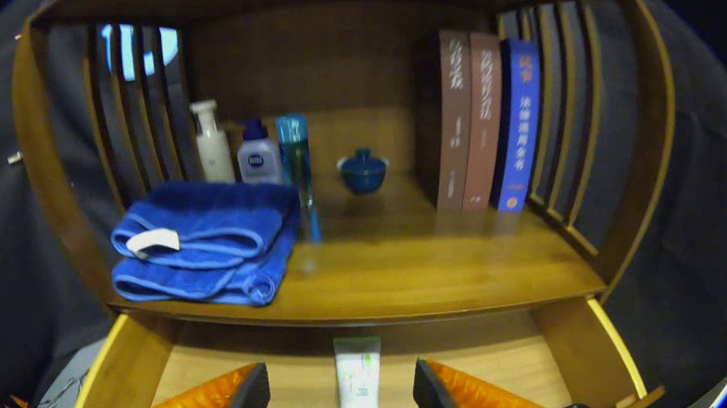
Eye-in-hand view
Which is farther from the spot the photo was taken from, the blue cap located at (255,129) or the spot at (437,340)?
The blue cap located at (255,129).

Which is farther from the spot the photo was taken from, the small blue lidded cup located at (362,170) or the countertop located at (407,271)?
The small blue lidded cup.

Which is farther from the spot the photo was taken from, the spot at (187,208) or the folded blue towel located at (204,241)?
The spot at (187,208).

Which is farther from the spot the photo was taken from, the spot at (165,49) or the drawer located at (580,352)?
The spot at (165,49).

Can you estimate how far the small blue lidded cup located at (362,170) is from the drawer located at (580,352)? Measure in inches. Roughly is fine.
15 in.

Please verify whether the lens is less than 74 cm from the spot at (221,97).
Yes.

